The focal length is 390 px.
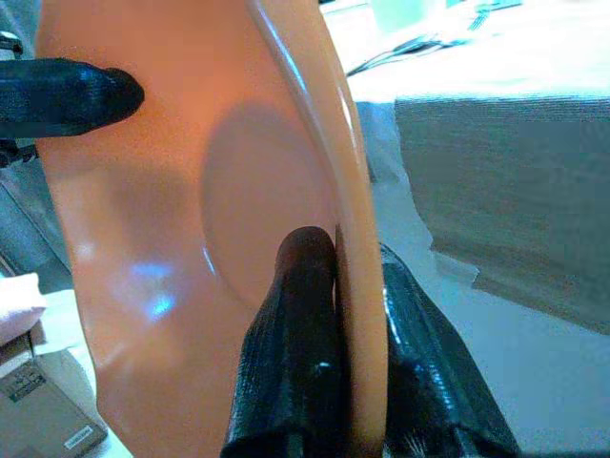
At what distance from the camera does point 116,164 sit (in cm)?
17.2

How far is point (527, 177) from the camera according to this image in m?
0.255

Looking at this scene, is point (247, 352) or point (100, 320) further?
point (100, 320)

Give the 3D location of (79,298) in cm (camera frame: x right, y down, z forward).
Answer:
(-11.2, 3.7, 19.3)

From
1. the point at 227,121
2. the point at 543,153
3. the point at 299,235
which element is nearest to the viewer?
the point at 299,235

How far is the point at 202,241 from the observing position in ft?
0.584

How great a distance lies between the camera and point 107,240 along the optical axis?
0.188 meters

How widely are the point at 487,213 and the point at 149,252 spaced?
243mm

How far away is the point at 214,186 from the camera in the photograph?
160mm

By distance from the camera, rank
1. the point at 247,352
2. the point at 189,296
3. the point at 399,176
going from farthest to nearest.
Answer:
the point at 399,176 → the point at 189,296 → the point at 247,352

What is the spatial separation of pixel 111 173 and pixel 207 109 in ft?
0.199

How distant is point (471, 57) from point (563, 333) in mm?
251

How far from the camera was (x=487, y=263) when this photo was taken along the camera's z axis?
324 mm

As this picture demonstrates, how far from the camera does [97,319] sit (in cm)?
19.3

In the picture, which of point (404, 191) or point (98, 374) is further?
point (404, 191)

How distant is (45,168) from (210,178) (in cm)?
7.9

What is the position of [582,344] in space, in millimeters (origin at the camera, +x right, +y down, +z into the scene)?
(217, 92, 295)

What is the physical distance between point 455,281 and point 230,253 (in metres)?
0.273

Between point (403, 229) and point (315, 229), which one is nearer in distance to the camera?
point (315, 229)

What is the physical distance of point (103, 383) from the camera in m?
0.191

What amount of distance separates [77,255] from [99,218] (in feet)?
0.075

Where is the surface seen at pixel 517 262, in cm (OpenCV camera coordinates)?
(16.8, 2.9, 29.9)

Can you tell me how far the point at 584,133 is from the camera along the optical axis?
0.709ft
